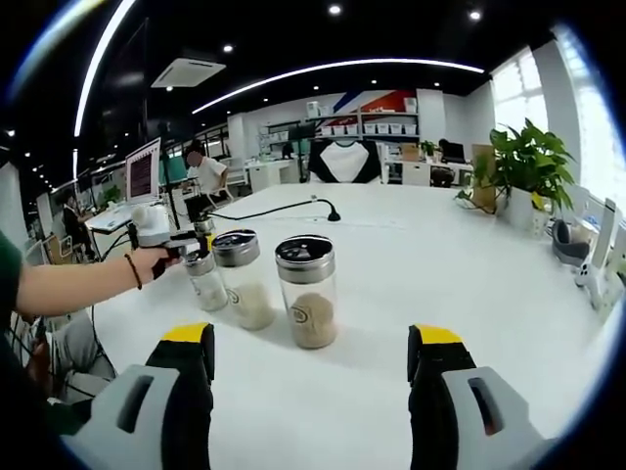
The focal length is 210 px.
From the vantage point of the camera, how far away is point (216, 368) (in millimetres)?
182

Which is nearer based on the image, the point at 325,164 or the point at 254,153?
the point at 325,164

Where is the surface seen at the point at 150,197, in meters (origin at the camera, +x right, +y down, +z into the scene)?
(-0.617, -0.144, 0.607)

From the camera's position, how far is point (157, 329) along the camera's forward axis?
0.745 ft

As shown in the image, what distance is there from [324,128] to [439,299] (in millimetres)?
5341

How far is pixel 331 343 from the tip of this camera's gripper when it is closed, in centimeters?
11.2

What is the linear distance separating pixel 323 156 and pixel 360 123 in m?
3.837

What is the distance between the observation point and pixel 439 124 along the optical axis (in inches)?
141.04

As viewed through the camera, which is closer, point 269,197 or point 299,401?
point 299,401

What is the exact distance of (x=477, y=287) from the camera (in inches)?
9.80

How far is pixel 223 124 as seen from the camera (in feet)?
17.382

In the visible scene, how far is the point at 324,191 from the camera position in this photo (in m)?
0.959

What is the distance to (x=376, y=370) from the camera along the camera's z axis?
172 mm

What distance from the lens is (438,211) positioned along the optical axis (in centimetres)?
59.1

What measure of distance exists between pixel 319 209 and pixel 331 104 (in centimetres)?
516.8

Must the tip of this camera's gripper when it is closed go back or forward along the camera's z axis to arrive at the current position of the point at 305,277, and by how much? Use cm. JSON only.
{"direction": "forward", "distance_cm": 4.0}

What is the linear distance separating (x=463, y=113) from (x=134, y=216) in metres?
5.776

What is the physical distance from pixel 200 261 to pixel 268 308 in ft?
0.360

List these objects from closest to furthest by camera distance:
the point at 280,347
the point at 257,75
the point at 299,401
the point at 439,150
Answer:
the point at 299,401, the point at 280,347, the point at 439,150, the point at 257,75

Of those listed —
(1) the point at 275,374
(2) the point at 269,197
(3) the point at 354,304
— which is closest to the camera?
(1) the point at 275,374

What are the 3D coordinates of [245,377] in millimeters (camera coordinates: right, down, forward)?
(-70, 152, 174)

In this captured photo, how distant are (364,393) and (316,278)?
0.125m

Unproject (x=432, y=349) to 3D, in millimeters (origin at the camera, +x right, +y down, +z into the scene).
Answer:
(59, 56, 76)

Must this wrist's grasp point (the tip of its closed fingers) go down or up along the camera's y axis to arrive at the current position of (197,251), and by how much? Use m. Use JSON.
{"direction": "up", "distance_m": 0.031}

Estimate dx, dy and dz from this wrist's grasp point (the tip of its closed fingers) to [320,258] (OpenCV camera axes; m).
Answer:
(-0.004, -0.037, 0.037)

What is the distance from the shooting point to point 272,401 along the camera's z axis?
0.148m

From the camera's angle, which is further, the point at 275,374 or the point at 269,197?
the point at 269,197
